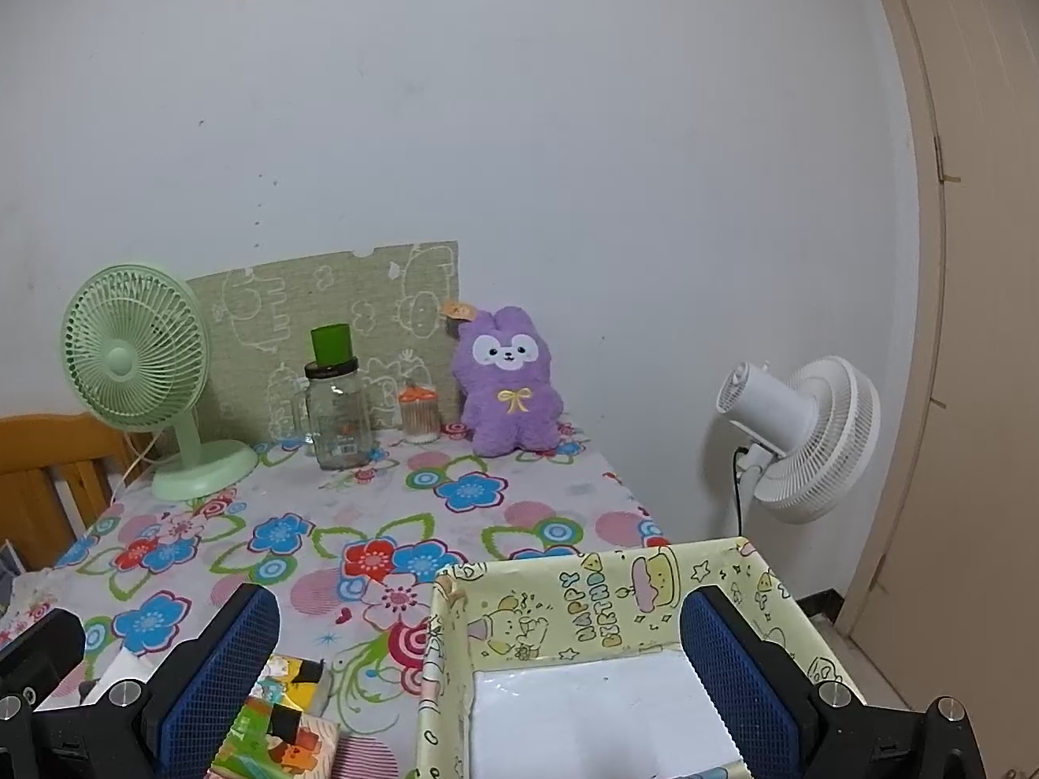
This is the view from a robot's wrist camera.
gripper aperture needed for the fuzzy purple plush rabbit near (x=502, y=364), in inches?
4.7 in
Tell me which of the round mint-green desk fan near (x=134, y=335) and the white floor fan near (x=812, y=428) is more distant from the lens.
the white floor fan
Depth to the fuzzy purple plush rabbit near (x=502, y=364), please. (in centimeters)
64.2 cm
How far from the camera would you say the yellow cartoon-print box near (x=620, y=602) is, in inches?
10.9 in
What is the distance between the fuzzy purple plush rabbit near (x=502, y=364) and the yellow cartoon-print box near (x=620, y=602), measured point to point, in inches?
16.7 in
